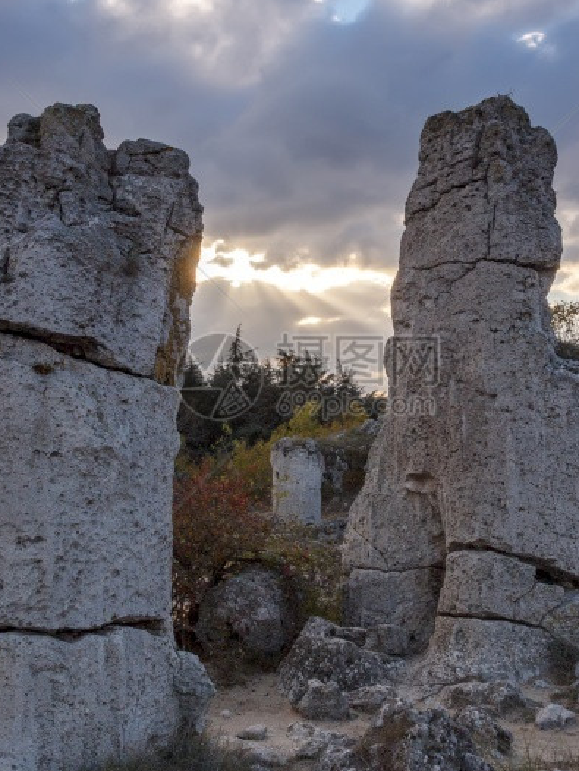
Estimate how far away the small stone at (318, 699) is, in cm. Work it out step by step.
Edge pixels: (293, 705), (349, 705)
True size ≈ 37.8 cm
Size in the image = 349 - 293 = 56 px
Focal length ≈ 910 px
Distance = focal length * true size / size in the image = 910 * 37.8 / 56 = 614.2 cm
